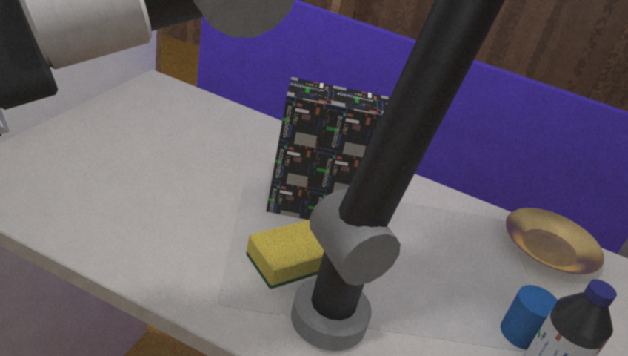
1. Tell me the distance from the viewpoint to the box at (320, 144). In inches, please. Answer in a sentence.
The box at (320, 144) sits about 32.0 inches away.
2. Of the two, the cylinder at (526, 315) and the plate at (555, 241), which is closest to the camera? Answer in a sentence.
That's the cylinder.
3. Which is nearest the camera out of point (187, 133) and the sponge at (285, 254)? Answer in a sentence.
Pretty sure it's the sponge at (285, 254).
